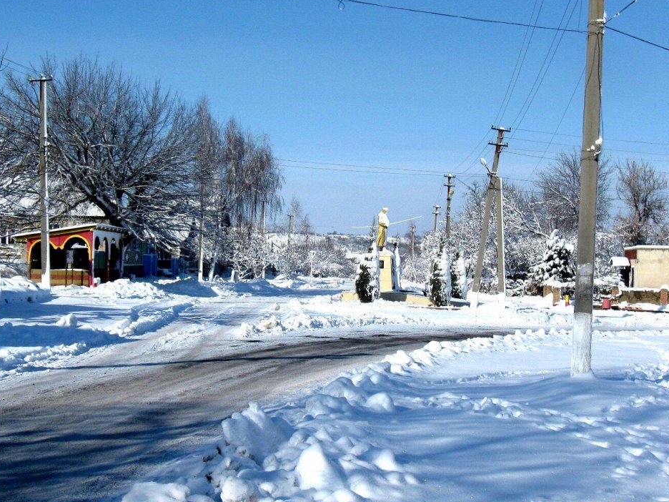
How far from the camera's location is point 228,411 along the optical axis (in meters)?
7.92

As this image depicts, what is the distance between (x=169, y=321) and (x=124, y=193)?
57.0ft

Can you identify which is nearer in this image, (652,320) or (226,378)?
(226,378)

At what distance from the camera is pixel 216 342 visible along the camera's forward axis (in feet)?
51.7

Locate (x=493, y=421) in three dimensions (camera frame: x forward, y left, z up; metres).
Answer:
(6.20, -1.51, -1.62)

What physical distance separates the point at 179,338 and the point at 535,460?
12762 millimetres

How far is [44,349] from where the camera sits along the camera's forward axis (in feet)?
43.3

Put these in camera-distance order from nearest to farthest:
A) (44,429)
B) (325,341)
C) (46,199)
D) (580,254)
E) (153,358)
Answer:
(44,429)
(580,254)
(153,358)
(325,341)
(46,199)

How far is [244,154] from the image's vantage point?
164ft

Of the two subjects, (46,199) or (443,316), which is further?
(443,316)

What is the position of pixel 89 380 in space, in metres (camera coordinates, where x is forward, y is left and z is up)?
(10.12, 3.82, -2.03)

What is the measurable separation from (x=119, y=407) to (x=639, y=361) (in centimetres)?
986

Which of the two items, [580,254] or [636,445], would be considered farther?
[580,254]

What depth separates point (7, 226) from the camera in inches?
696

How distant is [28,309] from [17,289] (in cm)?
202

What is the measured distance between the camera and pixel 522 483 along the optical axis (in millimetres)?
4538

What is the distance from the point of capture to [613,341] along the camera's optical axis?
1804cm

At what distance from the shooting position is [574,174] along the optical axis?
173 ft

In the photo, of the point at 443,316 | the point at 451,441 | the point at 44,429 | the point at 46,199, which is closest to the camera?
the point at 451,441

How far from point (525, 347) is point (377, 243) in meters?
23.8

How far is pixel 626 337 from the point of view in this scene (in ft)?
63.7

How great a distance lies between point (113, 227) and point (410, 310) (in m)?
17.3

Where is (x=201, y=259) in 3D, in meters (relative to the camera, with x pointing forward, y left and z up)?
(45.93, 9.38, -0.59)
